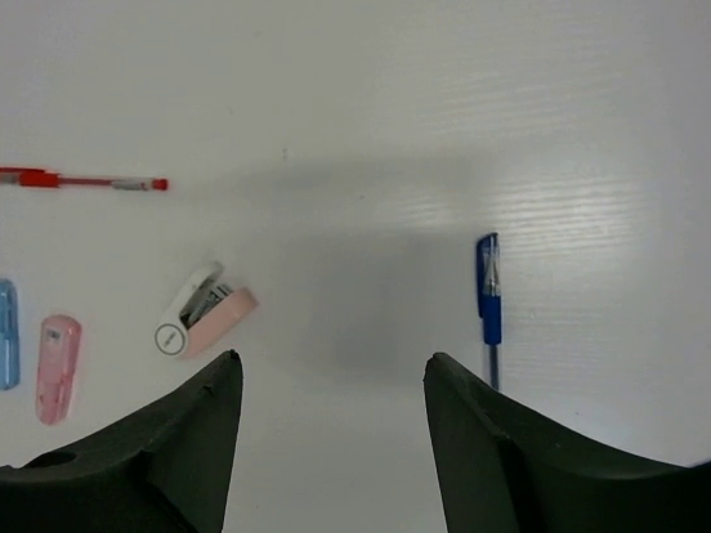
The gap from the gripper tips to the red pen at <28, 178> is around 32 cm.
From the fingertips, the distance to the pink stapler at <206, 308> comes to 20 cm.
